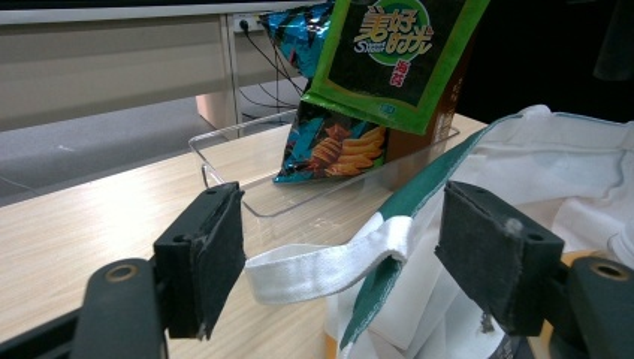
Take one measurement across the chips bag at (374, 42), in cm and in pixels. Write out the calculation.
Actual span ~ 10.8 cm
Endpoints: (331, 28), (453, 70)
Apparent span = sqrt((453 - 331)**2 + (70 - 28)**2) = 129 px
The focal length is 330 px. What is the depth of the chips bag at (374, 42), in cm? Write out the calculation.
Distance from the camera = focal length * actual span / apparent span = 330 * 10.8 / 129 = 27.6 cm
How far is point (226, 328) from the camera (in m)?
0.24
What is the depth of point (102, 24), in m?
1.14
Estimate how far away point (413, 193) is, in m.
0.18
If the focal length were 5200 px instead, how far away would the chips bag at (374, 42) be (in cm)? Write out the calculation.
Distance from the camera = focal length * actual span / apparent span = 5200 * 10.8 / 129 = 435.3 cm
